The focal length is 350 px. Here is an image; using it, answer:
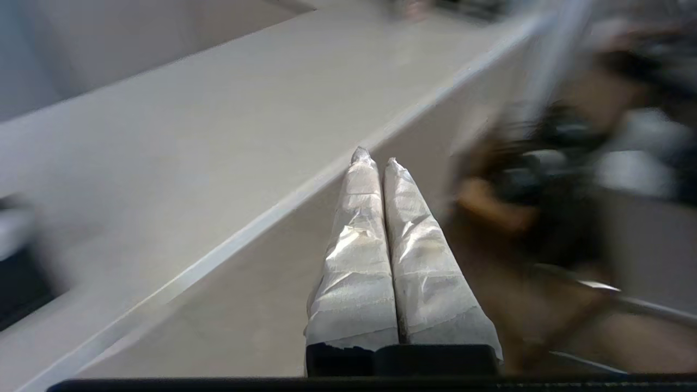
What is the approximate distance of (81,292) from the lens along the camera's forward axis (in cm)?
44.6

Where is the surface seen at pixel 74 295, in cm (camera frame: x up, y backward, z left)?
(-12.6, -44.3, 35.2)

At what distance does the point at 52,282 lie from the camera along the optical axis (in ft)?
1.489

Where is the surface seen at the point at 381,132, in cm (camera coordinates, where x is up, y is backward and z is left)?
(13.9, -75.3, -6.7)

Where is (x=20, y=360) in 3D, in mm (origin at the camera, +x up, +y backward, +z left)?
(-181, -388, 367)

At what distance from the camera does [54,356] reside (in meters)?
0.393

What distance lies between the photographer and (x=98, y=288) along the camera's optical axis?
1.484 feet

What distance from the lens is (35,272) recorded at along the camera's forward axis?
18.27 inches

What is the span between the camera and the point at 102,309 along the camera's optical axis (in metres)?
0.433

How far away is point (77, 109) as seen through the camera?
27.76 inches

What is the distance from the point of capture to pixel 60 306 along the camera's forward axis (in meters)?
0.433

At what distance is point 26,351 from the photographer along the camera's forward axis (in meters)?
0.394
